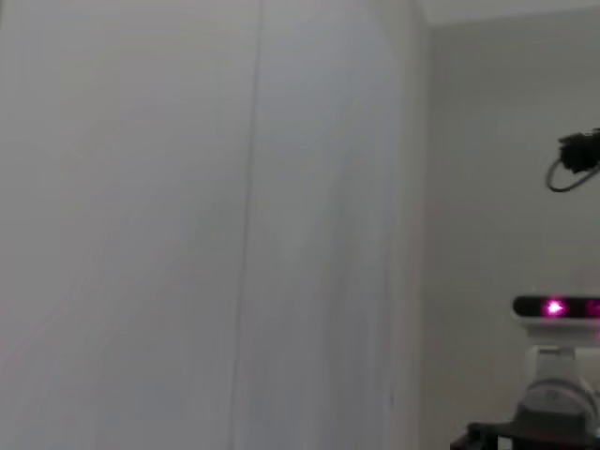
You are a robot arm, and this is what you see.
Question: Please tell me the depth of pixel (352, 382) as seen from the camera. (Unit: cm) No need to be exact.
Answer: 110 centimeters.

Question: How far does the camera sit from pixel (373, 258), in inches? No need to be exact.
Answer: 48 inches.

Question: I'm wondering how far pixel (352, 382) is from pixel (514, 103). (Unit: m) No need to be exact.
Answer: 0.95 meters.

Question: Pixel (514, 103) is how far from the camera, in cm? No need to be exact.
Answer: 160 centimeters.

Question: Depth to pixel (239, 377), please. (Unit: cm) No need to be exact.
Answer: 71 centimeters.

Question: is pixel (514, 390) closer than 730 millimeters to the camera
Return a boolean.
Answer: False

